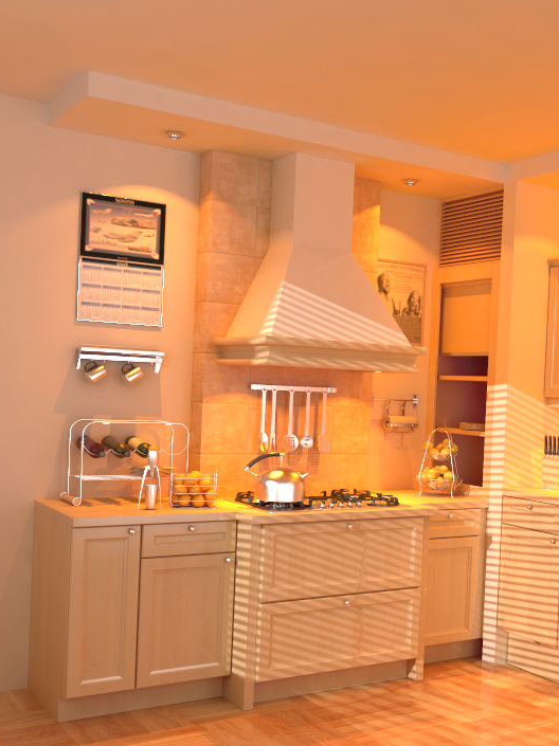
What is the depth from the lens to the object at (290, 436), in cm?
486.1
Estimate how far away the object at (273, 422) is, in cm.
480.9
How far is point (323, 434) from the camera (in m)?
4.96
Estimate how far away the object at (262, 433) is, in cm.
476.7
